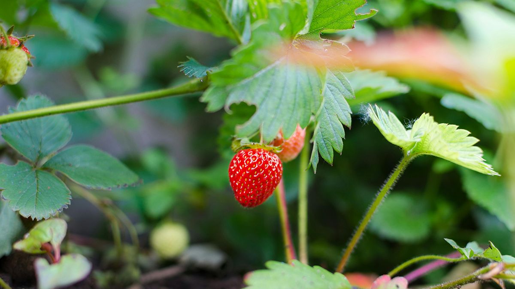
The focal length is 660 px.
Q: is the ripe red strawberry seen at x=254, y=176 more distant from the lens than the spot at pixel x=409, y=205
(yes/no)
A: No.
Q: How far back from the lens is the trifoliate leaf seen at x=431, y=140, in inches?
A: Close to 9.1 inches.
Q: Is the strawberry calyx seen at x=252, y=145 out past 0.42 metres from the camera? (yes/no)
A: No.
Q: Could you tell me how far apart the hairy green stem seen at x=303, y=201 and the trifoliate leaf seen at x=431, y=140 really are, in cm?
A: Around 8.4 centimetres.
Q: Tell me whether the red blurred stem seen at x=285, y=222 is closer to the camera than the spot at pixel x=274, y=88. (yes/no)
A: No.
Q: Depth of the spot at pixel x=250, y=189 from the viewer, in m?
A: Approximately 0.244 metres.
